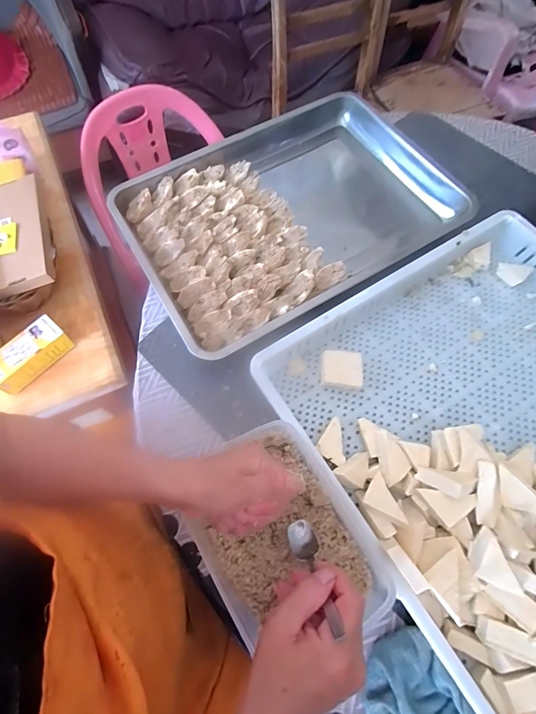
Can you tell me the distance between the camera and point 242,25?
132.9 cm

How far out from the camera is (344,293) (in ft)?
1.646

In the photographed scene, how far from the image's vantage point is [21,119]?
0.863m

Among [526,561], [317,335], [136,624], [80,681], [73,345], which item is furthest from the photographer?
[73,345]

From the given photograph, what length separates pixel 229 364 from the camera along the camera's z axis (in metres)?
0.507

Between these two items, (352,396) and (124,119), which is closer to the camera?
(352,396)

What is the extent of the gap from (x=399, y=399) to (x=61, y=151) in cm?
143.2

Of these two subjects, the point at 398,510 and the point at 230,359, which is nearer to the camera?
the point at 398,510

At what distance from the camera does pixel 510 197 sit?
2.109 ft

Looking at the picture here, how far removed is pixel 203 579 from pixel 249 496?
0.185 m

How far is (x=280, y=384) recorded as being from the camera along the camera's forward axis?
49.9 cm

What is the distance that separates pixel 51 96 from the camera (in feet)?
3.724

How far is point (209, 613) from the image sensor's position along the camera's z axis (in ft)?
1.406

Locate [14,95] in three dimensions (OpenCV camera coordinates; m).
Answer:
(-0.892, -0.922, 1.156)

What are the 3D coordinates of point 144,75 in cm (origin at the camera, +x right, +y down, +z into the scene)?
(-35.6, -80.8, 97.2)

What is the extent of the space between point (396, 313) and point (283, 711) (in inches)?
17.96

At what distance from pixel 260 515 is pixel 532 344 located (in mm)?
458

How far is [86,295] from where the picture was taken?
0.691m

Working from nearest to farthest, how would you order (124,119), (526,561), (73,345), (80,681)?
(80,681), (526,561), (73,345), (124,119)

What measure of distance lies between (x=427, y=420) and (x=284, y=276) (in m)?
0.273

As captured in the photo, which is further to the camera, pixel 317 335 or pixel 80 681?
pixel 317 335

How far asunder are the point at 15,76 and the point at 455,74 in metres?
1.550

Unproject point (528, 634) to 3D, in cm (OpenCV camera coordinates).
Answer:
(24.5, 26.2, 37.8)
